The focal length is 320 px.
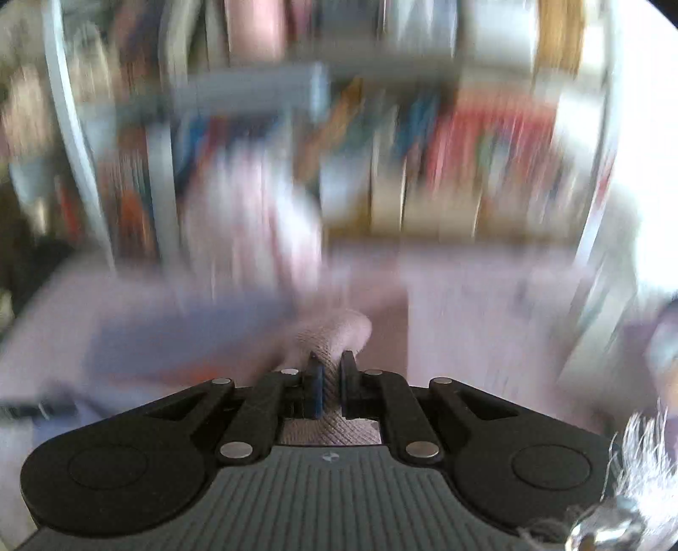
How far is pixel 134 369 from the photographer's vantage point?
341 millimetres

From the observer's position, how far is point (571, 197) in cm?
42.4

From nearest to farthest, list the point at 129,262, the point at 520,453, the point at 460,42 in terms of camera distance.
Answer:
the point at 520,453 < the point at 460,42 < the point at 129,262

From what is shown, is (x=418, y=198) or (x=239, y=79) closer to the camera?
(x=239, y=79)

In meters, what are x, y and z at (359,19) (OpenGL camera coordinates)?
(0.039, 0.334, -0.298)

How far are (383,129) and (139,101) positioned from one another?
0.44 metres

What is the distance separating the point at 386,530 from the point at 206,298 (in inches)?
17.42

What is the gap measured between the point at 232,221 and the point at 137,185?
0.21m

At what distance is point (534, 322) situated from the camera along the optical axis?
341 millimetres

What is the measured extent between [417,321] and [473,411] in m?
0.31

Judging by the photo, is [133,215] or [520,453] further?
[133,215]

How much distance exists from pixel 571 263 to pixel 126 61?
2.717ft

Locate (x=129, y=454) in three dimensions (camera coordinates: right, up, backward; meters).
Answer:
(-0.040, -0.035, -0.048)

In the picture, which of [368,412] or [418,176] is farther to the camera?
[418,176]

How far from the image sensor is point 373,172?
491 mm

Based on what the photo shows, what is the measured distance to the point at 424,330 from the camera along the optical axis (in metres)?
0.36

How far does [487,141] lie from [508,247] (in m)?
0.18

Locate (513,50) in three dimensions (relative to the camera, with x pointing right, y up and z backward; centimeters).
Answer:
(24.3, 30.6, -27.8)

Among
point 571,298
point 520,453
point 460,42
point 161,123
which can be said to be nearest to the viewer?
point 520,453

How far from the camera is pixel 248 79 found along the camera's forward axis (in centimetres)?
35.9

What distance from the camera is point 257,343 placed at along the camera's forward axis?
0.36 meters

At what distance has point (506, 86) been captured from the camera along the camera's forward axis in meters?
0.37

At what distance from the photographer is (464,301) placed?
15.23 inches
